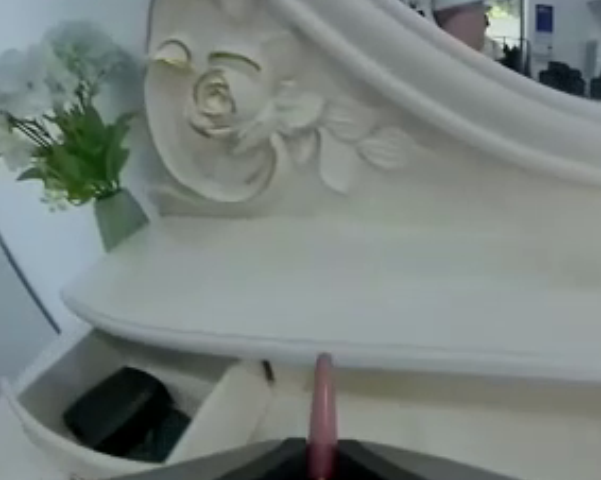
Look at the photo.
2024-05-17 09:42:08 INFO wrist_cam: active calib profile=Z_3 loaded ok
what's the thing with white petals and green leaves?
It's a bunch of white flowers, possibly artificial, in a small vase.
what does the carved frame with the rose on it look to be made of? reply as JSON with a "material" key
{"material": "painted wood or molded resin"}
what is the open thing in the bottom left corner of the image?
an open drawer
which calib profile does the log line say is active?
Z_3
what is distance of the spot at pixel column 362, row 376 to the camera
Around 22.3 cm.
